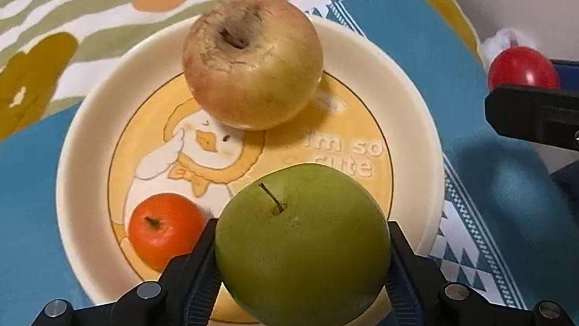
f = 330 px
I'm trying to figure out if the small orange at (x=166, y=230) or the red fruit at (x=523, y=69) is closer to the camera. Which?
It looks like the red fruit is nearer.

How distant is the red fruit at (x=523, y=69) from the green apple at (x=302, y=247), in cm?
Straight line: 9.2 cm.

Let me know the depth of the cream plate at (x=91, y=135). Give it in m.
About 0.162 m from the camera.

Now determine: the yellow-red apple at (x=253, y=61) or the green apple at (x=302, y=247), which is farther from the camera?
The yellow-red apple is the more distant one.

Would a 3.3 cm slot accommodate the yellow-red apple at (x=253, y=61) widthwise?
No.

